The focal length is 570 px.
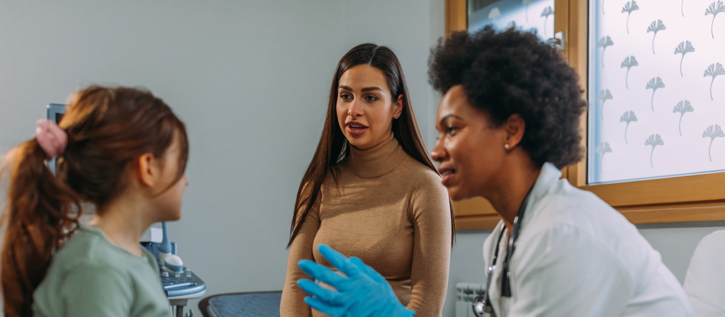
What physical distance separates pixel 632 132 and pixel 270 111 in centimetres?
189

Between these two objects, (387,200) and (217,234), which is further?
(217,234)

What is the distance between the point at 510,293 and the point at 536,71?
0.37 metres

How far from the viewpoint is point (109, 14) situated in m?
2.80

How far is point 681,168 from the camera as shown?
209cm

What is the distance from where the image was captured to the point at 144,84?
2.87 meters

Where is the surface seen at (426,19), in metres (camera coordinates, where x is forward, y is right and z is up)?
(3.07, 0.34, 0.75)

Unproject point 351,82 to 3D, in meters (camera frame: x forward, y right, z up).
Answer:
(1.56, -0.03, 0.21)

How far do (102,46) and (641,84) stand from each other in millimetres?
2436

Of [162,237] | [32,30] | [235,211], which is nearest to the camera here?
[162,237]

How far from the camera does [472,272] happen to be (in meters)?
2.77

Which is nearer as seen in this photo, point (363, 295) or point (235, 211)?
point (363, 295)

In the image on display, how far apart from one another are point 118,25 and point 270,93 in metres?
0.87

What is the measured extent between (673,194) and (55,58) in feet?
8.76

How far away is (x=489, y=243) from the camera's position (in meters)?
1.11

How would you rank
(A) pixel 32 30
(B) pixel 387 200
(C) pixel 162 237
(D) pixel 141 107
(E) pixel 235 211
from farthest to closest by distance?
(E) pixel 235 211, (A) pixel 32 30, (C) pixel 162 237, (B) pixel 387 200, (D) pixel 141 107

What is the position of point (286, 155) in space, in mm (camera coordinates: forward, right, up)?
(3307, -439, 16)

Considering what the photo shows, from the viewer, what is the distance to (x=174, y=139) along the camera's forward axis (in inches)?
38.8

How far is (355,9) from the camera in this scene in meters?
3.51

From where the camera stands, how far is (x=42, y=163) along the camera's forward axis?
0.89 metres

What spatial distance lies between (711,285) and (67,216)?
1.17m

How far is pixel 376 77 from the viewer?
155 cm
